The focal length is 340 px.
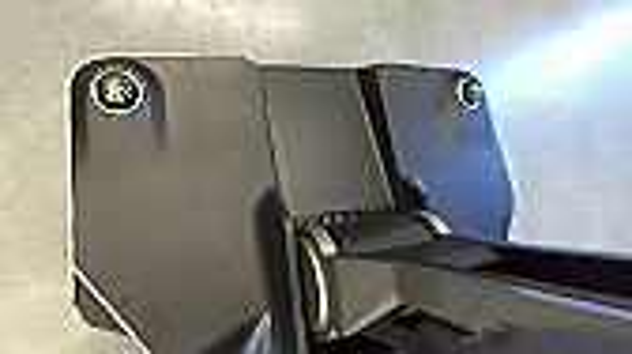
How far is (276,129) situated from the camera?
50.2 centimetres

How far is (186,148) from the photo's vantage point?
1.363 feet

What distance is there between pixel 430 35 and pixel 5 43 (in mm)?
968

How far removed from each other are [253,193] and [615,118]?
1498mm

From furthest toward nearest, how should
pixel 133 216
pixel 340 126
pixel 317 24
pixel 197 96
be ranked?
pixel 317 24 → pixel 340 126 → pixel 197 96 → pixel 133 216

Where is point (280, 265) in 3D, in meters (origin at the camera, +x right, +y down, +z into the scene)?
(-0.041, 0.103, 0.397)

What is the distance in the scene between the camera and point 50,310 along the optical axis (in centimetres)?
59.6

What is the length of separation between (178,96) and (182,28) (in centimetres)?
38.3

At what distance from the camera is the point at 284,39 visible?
0.807 m

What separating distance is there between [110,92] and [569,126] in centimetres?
136.4

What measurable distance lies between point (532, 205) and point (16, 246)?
129.4 centimetres

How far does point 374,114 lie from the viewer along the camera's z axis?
21.84 inches

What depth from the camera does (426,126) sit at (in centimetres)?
56.1

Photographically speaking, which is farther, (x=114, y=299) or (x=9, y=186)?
(x=9, y=186)

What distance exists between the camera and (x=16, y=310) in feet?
1.898

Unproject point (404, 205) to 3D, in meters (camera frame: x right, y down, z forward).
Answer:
(0.134, 0.043, 0.516)

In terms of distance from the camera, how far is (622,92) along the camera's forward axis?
1.320 meters

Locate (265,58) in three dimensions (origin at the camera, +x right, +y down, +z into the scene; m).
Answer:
(-0.117, -0.273, 0.785)

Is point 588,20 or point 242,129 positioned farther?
point 588,20

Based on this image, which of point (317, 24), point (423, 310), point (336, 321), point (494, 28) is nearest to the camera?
point (423, 310)

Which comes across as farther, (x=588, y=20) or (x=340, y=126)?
(x=588, y=20)

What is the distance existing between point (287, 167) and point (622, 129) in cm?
146.3

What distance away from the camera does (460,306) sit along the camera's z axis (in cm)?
26.0
